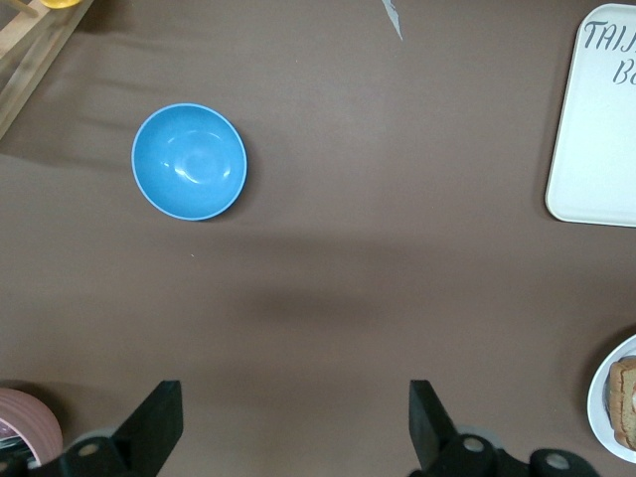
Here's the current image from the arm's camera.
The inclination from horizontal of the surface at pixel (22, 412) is 78 deg.
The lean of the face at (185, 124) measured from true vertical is 47 deg.
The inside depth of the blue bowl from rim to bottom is 4.0 centimetres.
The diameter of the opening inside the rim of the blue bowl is 12.3 centimetres.
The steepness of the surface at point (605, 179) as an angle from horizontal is 0 deg.
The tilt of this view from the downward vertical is 11 deg.
